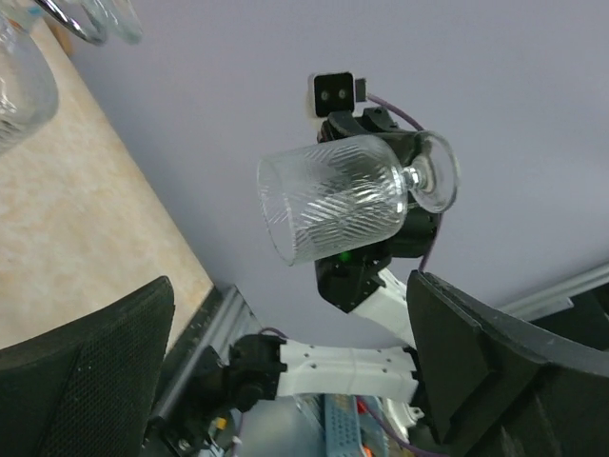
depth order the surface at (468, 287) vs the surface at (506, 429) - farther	The surface at (468, 287).
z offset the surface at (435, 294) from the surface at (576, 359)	5 cm.
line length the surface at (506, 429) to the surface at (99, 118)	79 cm.
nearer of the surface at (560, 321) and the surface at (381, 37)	The surface at (381, 37).
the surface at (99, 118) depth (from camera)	72 cm.
